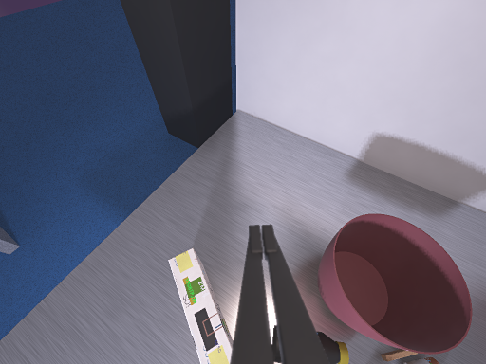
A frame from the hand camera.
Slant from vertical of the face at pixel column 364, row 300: 90°
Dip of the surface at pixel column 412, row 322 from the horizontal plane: 79°
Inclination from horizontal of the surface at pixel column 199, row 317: 0°
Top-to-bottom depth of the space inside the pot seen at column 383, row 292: 6 inches
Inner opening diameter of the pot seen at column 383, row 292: 7 inches
